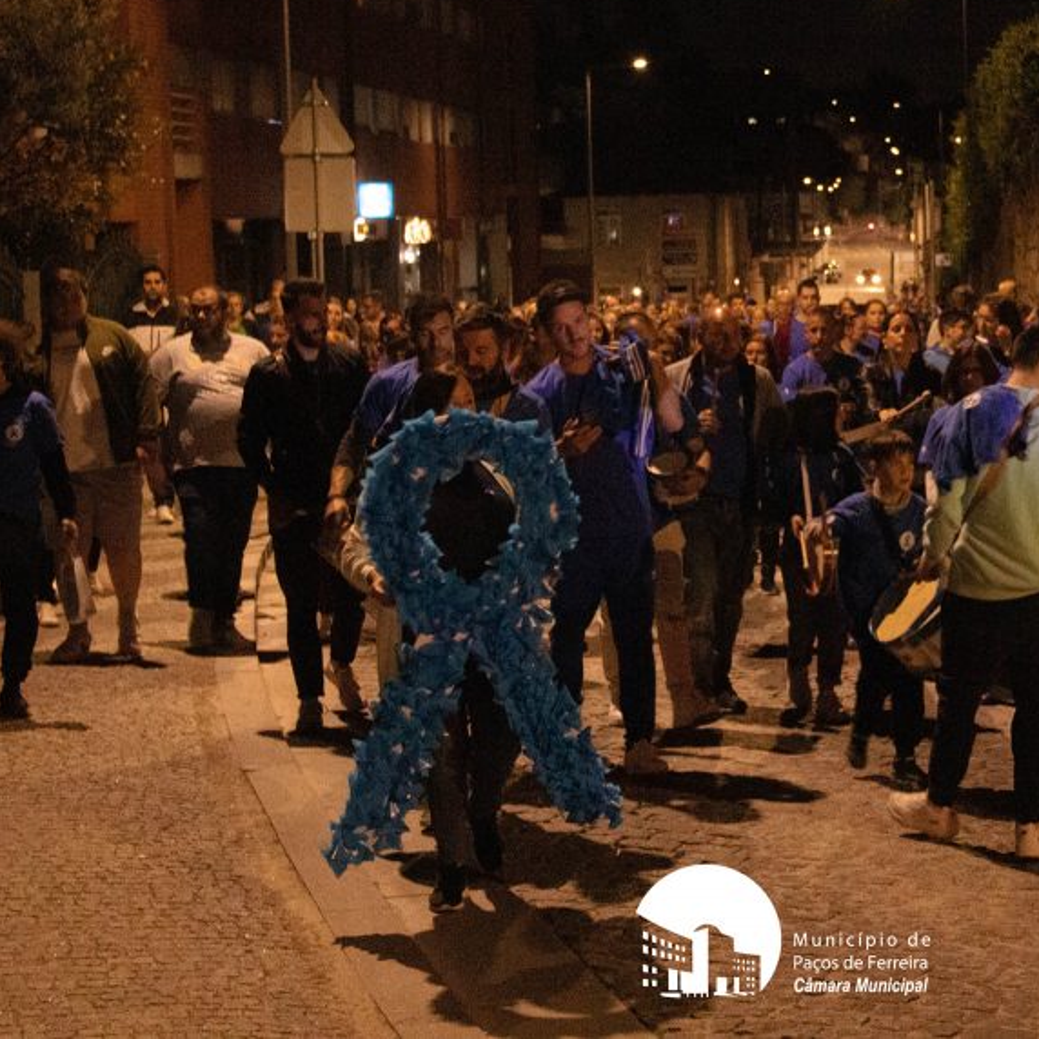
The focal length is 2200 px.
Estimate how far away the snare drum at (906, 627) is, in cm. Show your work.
Opposite edges: (916, 578), (917, 673)
Actual span ≈ 34.9 cm
Span in pixels = √((917 - 916)² + (673 - 578)²) = 95 px
Depth = focal length × actual span / span in pixels = 2200 × 34.9 / 95 = 808.2 cm
